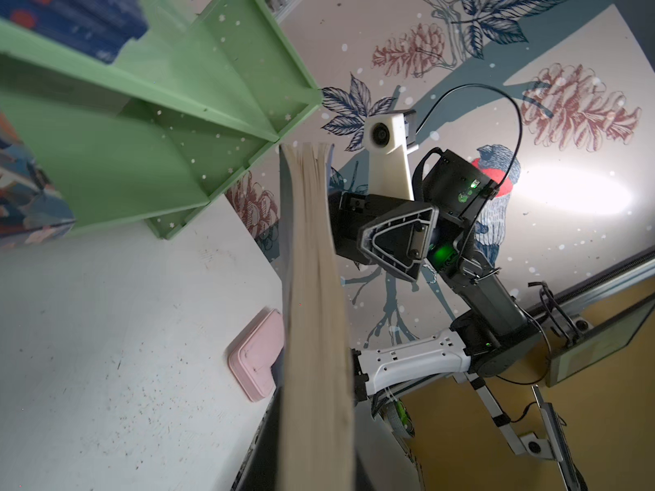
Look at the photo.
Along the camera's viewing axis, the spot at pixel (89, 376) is 27.5cm out.
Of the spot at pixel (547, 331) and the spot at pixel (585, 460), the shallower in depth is the spot at pixel (547, 331).
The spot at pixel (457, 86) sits 68.4cm from the camera.
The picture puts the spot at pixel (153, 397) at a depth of 32.4cm.
